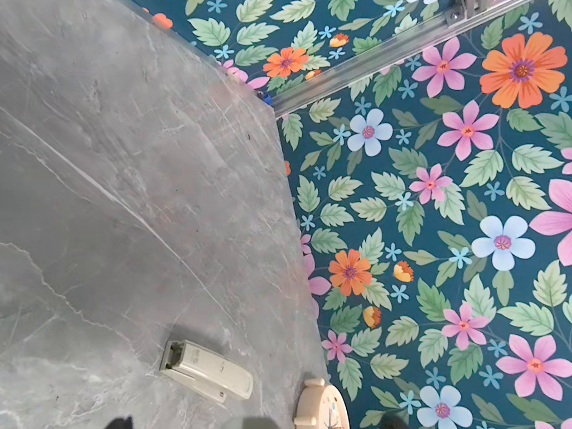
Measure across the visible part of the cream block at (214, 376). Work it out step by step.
Physical size ≈ 10.3 cm
Edge pixels: (164, 351), (250, 394)
Size in pixels = sqrt((250 - 164)^2 + (394 - 351)^2) = 96 px
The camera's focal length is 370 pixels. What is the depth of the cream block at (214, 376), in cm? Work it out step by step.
Depth = focal length * physical size / size in pixels = 370 * 10.3 / 96 = 39.7 cm
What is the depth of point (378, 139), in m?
0.74
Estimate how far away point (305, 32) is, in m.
0.64
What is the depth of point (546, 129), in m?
0.60
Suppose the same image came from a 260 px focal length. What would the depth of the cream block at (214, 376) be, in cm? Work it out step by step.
Depth = focal length * physical size / size in pixels = 260 * 10.3 / 96 = 27.9 cm
